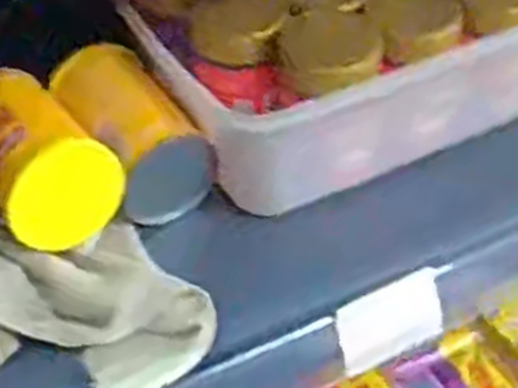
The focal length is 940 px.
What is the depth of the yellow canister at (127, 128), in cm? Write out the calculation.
Edges: (83, 46), (183, 215)
Actual span ≈ 12.8 cm
Span in the image = √((183 - 83)² + (215 - 46)²) = 196 px
Distance = focal length · actual span / span in the image = 940 · 12.8 / 196 = 61.4 cm
